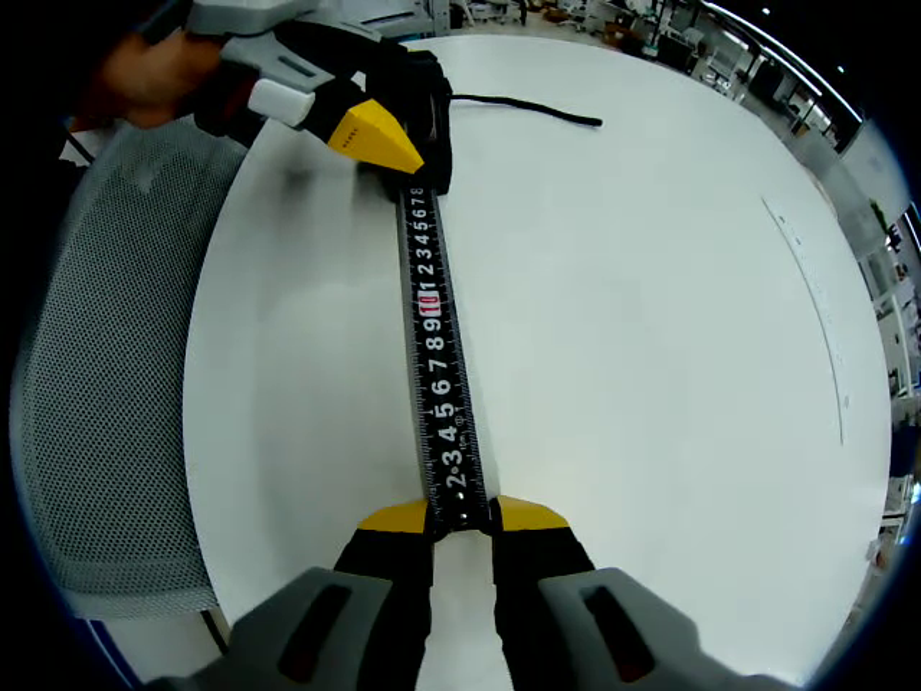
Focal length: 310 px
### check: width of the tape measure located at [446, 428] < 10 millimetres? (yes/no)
no

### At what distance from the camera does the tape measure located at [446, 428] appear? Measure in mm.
121 millimetres

